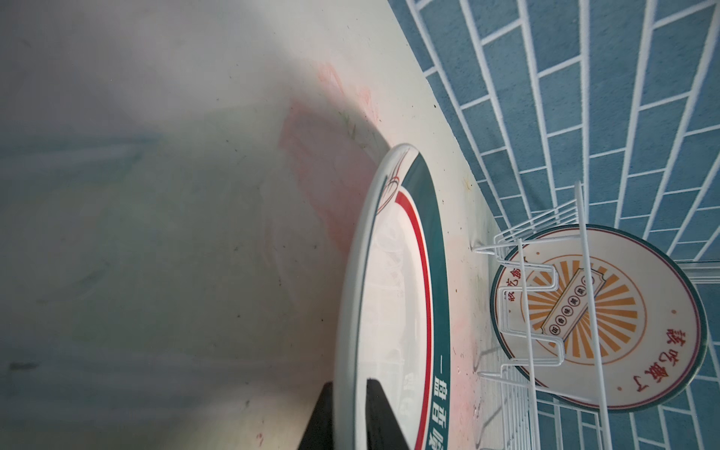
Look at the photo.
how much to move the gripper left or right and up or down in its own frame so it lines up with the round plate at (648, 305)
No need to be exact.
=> 315 millimeters to the right; 89 millimeters down.
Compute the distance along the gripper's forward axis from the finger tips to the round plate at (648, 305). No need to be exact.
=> 147 millimeters.
